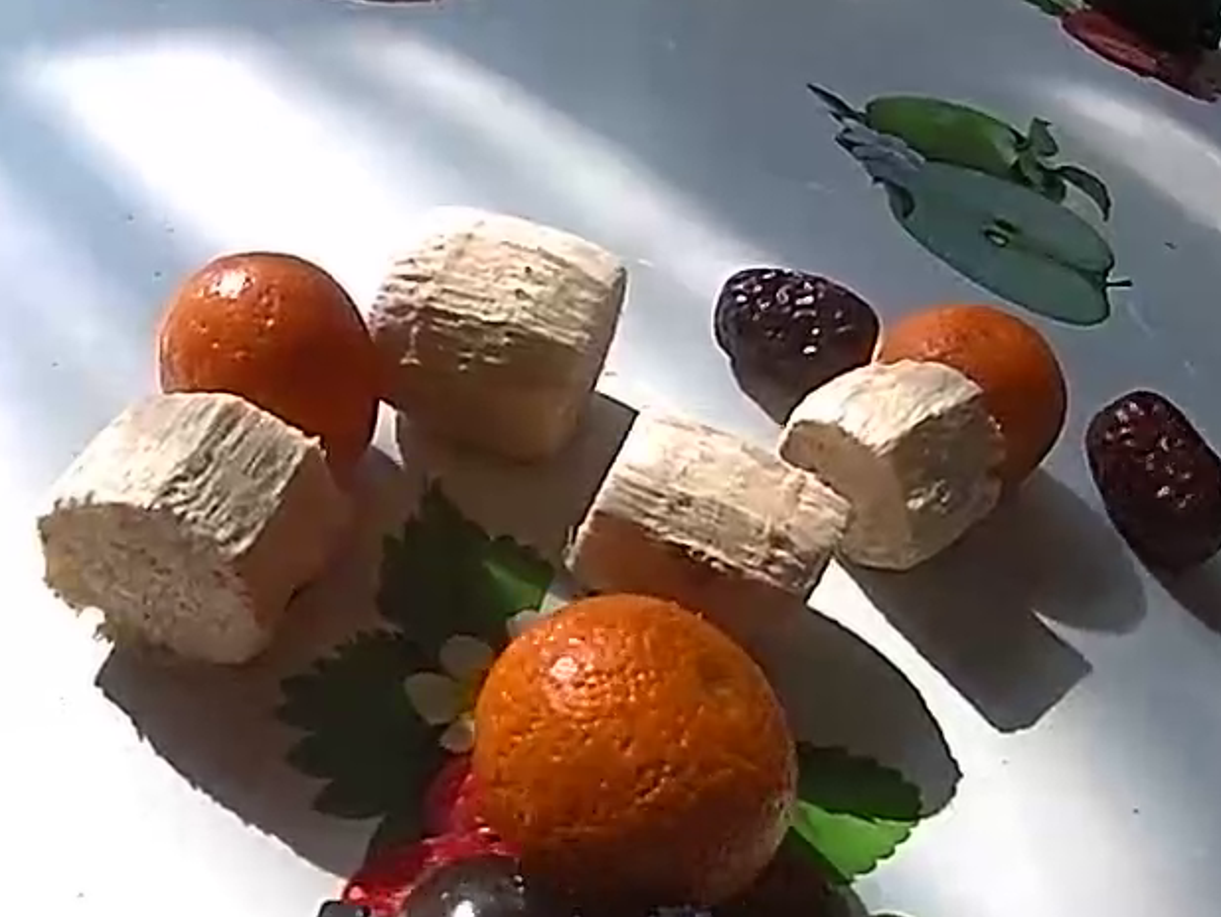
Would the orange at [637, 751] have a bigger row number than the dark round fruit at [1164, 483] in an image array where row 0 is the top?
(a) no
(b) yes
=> (b)
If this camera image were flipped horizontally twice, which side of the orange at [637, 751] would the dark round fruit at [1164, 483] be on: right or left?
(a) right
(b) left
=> (a)
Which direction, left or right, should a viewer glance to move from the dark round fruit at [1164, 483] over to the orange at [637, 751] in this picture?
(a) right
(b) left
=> (b)
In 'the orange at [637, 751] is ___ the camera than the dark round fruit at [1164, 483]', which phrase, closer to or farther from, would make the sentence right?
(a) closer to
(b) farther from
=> (a)
